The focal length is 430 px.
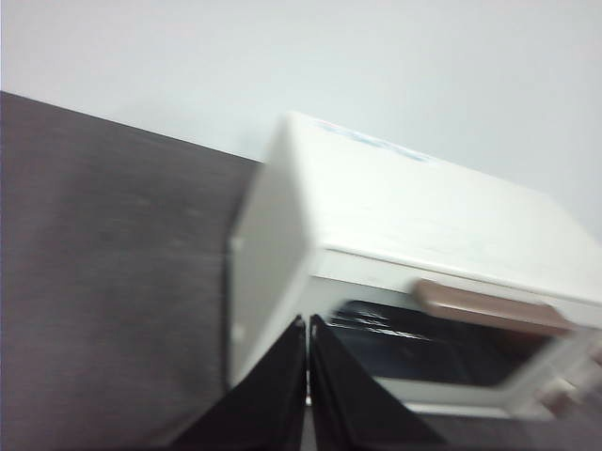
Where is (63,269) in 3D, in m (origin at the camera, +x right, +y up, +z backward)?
(-0.238, -0.042, -0.419)

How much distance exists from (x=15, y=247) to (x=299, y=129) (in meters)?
0.30

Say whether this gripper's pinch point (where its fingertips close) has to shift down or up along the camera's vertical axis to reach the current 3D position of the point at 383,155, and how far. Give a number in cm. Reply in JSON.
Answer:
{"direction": "up", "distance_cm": 9.8}

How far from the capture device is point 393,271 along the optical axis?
286 mm

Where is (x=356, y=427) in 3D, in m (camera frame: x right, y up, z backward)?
(0.008, -0.032, -0.069)

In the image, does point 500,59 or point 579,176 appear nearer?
point 500,59

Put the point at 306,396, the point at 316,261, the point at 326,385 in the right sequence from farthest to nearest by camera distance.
1. the point at 316,261
2. the point at 306,396
3. the point at 326,385

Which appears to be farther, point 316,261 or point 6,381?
point 6,381

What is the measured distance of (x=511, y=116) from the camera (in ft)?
2.41

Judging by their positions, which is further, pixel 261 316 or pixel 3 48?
pixel 3 48

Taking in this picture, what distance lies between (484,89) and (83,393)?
688 mm

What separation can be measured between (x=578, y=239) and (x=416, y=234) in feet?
0.78

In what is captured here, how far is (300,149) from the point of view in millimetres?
350

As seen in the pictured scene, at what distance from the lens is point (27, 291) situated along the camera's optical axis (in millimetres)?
385

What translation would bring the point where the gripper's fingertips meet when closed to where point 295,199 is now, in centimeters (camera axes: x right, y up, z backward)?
(-1.0, 4.9, -18.8)

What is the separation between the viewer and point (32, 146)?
54.8 cm

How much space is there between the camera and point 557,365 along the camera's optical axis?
41.0 cm

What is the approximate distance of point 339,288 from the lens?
0.29 metres

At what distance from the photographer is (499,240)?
361mm

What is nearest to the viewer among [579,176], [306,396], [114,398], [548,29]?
[306,396]

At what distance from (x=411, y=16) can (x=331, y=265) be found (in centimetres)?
49.8

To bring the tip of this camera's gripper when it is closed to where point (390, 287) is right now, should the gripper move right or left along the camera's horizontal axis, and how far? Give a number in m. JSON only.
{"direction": "right", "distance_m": 0.056}

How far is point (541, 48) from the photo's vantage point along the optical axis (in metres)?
0.67

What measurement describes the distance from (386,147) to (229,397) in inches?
15.15

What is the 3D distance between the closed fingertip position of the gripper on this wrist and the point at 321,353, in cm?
2.8

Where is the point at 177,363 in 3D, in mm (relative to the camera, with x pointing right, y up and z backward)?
(-118, -124, -387)

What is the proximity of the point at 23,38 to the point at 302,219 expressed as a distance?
1.785ft
